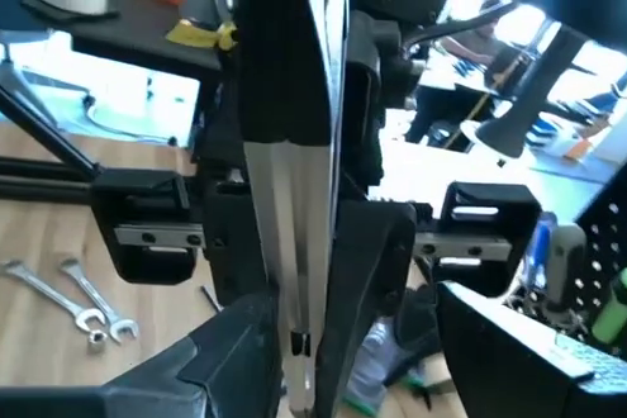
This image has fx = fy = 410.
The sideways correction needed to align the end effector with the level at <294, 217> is 1.7 cm to the left.
